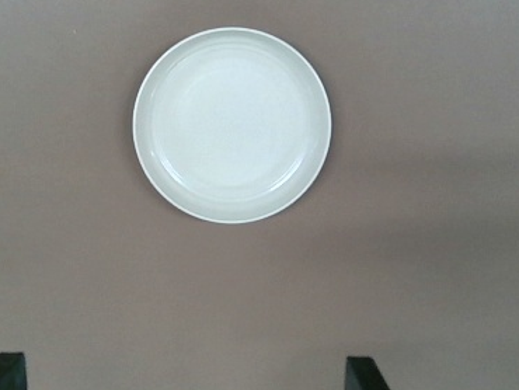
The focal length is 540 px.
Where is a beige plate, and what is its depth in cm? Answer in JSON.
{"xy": [233, 126], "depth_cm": 56.3}
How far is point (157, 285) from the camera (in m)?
0.608
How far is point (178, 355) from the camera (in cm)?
62.7
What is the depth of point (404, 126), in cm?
56.6
